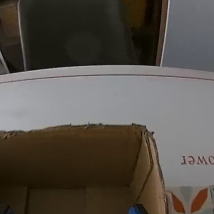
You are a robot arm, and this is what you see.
What's the distance from my viewpoint to the spot at (x=158, y=162)?
1: 0.175 meters
2: 0.107 meters
1: 0.175 meters
What's the distance from my viewpoint to the spot at (x=198, y=148)?
1: 0.246 meters
2: 0.357 meters
2: 0.357 meters
What's the distance from my viewpoint to the spot at (x=130, y=52)?
1: 0.792 meters
2: 1.273 meters
1: 0.792 meters
What's the distance from my viewpoint to the spot at (x=121, y=145)?
1: 0.098 meters
2: 0.045 meters
3: 0.215 meters
4: 0.020 meters
3: 0.215 meters
